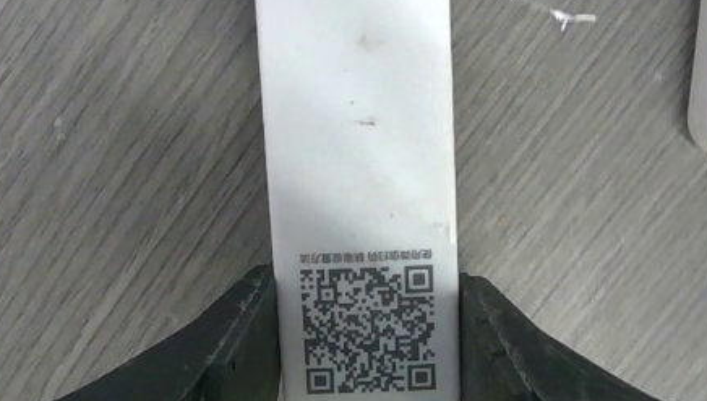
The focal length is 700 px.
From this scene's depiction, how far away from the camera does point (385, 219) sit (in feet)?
0.431

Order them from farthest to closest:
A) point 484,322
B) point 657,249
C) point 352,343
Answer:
point 657,249
point 352,343
point 484,322

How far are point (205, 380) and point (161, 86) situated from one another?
82mm

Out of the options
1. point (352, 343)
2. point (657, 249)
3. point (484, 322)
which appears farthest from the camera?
point (657, 249)

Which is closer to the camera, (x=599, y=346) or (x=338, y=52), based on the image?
(x=338, y=52)

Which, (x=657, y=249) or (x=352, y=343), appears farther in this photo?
(x=657, y=249)

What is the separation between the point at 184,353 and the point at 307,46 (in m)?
0.059

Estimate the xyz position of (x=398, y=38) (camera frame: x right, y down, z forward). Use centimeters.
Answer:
(0.8, -2.9, 12.6)

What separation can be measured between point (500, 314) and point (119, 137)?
9.0cm

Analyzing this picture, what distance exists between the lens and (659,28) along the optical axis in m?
0.148

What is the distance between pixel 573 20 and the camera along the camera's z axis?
0.483 ft

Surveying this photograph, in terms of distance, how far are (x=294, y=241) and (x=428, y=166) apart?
29mm

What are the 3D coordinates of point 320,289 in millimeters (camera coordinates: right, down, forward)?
(-6, 17, 134)

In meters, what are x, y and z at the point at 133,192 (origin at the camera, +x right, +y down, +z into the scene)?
(-0.048, -0.002, 0.154)

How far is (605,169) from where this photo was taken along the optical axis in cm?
15.3

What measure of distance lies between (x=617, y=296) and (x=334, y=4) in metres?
0.092

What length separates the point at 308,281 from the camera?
0.133 meters

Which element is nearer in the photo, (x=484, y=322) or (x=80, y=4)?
(x=484, y=322)

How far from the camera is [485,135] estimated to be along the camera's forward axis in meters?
0.152

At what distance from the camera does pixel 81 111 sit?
0.151 m

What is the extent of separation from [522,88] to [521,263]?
0.039m

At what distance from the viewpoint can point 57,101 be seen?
151 mm

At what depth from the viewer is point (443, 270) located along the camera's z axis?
0.435ft
